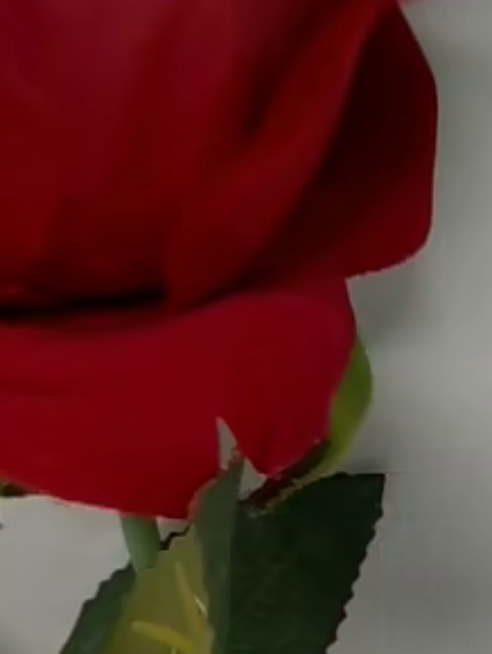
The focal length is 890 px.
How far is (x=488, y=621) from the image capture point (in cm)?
12.7

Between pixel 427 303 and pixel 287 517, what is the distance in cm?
3.5

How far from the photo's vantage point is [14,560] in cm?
12.6

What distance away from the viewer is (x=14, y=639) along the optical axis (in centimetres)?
12.7

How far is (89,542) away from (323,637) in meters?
0.04

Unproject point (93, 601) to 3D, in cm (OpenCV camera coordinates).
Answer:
(-2.2, 4.0, 12.5)

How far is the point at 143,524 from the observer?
0.12 m

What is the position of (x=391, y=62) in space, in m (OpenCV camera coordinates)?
(0.017, -0.032, 0.115)

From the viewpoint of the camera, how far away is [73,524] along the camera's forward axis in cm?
12.5

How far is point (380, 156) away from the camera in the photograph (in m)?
0.11

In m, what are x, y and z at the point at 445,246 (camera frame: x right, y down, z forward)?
(0.026, -0.010, 0.121)

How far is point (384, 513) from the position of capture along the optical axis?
125 millimetres

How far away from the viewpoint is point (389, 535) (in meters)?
0.12

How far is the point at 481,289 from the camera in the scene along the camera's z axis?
0.12 m
